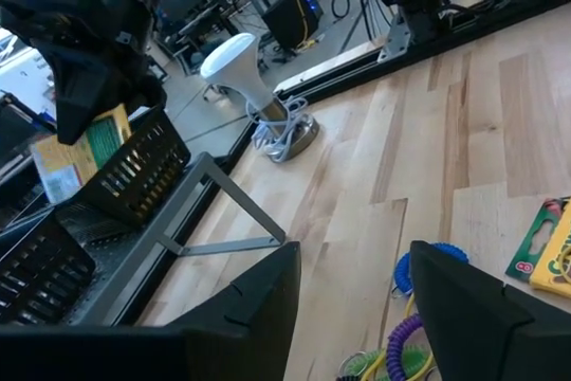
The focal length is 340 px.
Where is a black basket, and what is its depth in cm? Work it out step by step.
Location: (112, 206)
Edge pixels: (107, 163), (157, 207)
Size in the image = √((157 - 107)² + (207 - 163)²) = 67 px
True size ≈ 5.0 cm
Depth = focal length · true size / size in the image = 340 · 5.0 / 67 = 25.4 cm
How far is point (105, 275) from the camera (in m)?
0.247
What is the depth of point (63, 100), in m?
0.272
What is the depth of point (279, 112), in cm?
52.1
